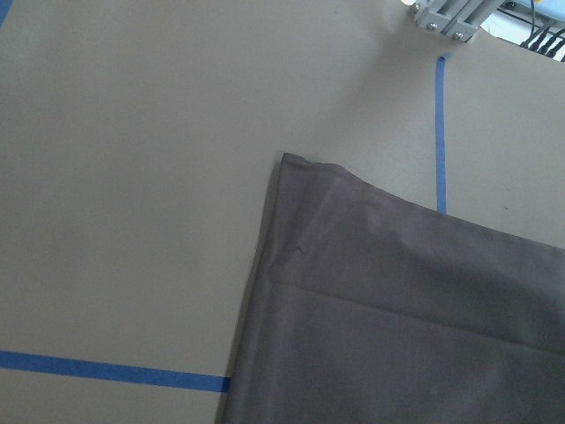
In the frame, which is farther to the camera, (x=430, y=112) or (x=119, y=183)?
(x=430, y=112)

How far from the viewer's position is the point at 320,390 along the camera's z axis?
0.301 meters

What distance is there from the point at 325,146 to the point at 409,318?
0.164 meters

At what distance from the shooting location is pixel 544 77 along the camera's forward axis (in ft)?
1.571

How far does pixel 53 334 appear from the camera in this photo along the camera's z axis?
0.268 metres

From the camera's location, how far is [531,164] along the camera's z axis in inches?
16.95

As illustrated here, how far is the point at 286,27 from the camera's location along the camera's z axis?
39.8 cm

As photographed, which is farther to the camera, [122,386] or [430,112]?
[430,112]

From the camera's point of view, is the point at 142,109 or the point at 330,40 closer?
the point at 142,109

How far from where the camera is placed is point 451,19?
42.6 centimetres

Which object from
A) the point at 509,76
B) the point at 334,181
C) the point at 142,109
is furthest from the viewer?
the point at 509,76

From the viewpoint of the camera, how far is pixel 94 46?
33.7 cm

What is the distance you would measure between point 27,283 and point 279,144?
0.707 feet

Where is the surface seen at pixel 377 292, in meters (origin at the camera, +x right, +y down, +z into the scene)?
(0.078, 0.064, 0.338)

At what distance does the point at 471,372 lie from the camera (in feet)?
1.112

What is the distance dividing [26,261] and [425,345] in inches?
11.98

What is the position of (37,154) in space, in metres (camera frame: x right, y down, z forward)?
(-0.179, -0.044, 0.299)

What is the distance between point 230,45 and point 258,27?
0.119 feet

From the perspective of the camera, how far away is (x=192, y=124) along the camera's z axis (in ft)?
1.116

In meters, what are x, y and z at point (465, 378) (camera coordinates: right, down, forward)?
(0.150, 0.134, 0.336)

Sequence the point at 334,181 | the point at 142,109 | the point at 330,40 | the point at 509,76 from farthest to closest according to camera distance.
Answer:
the point at 509,76, the point at 330,40, the point at 334,181, the point at 142,109

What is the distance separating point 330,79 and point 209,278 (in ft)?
0.725

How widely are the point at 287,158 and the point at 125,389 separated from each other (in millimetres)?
213
